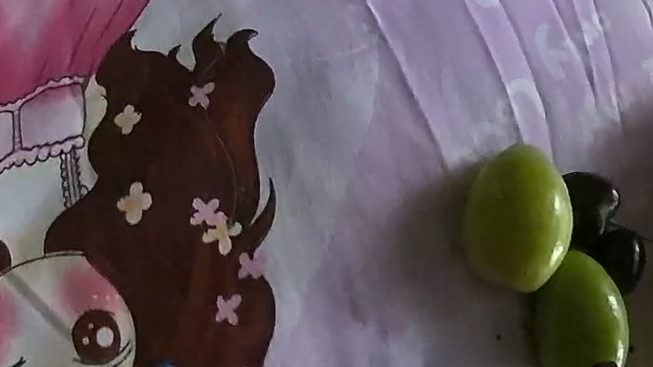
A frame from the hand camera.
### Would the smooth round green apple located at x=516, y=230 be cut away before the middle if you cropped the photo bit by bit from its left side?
No

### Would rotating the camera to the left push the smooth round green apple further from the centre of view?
Yes

